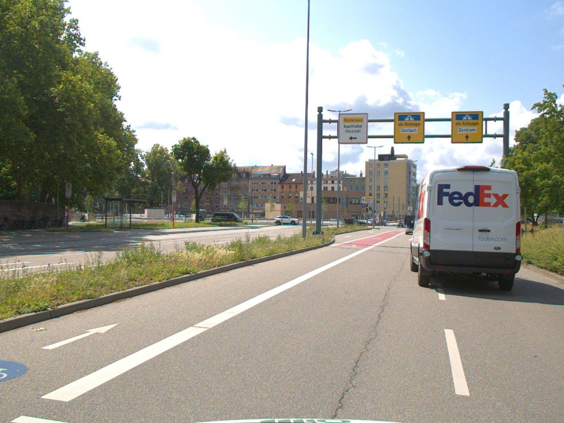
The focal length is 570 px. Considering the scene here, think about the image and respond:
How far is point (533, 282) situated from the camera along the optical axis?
13.9 meters

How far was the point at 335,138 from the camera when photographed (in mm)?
34161

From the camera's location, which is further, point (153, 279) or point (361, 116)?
point (361, 116)

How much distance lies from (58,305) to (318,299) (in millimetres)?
4295

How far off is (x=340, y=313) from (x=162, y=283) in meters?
3.63

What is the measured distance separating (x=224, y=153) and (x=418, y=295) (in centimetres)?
6638

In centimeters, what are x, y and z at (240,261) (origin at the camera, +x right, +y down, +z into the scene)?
(-109, 126, 1502)

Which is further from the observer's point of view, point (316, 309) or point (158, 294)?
point (158, 294)

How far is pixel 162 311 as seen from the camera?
26.8ft

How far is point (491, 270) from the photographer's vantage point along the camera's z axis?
11.3 meters

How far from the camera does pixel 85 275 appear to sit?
1006 cm

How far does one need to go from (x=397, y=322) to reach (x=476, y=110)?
27486 millimetres

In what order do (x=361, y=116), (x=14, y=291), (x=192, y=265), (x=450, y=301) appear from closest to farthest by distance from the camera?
(x=14, y=291) → (x=450, y=301) → (x=192, y=265) → (x=361, y=116)

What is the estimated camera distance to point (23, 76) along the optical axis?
31509mm

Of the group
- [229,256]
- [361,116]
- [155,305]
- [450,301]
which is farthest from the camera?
[361,116]

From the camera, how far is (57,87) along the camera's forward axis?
33.5 metres

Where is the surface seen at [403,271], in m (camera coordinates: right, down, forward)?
(3.39, 1.58, 15.90)

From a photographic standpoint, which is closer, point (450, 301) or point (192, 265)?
point (450, 301)

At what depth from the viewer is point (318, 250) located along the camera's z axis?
2295 cm

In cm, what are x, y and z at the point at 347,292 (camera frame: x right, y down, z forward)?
(124, 148, 1088)

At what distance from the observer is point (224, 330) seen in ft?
23.2

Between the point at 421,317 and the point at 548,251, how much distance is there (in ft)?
31.6

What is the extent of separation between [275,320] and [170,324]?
56.5 inches
